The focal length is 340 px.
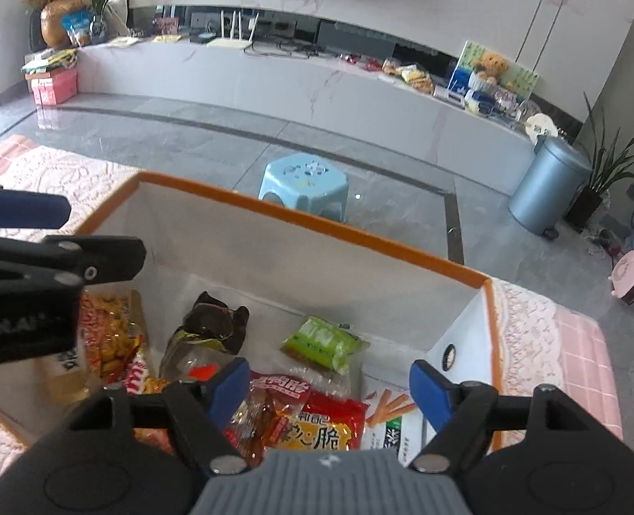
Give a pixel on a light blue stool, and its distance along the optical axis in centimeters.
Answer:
[306,180], 94.9 centimeters

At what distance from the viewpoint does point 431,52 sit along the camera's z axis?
1404 millimetres

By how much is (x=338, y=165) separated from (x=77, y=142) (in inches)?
46.92

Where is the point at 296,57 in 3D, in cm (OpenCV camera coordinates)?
(-9.7, -89.6, 136.0)

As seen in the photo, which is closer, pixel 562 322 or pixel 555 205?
pixel 562 322

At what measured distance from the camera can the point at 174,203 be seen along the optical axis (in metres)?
0.27

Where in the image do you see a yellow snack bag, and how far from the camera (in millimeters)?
(107,337), 217 millimeters

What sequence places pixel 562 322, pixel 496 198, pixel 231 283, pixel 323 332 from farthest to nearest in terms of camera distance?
pixel 496 198
pixel 562 322
pixel 231 283
pixel 323 332

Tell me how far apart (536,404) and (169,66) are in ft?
6.10

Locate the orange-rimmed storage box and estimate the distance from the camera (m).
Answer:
[318,224], 0.246 m

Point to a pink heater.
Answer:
[632, 277]

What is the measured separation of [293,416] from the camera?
8.85 inches

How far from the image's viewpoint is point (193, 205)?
0.26m

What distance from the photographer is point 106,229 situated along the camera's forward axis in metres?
0.23

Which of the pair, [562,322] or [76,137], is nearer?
[562,322]

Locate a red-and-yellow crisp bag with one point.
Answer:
[318,427]

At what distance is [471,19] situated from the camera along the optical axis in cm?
118.8

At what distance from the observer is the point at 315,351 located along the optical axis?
0.25 meters

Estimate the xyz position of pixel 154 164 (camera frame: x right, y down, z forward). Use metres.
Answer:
(-0.615, -0.359, 1.178)

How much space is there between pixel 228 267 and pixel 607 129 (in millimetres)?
2010

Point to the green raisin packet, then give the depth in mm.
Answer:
(325, 344), 257 mm

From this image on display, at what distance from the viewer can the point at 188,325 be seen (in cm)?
26.8

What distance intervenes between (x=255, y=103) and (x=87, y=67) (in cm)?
111.1
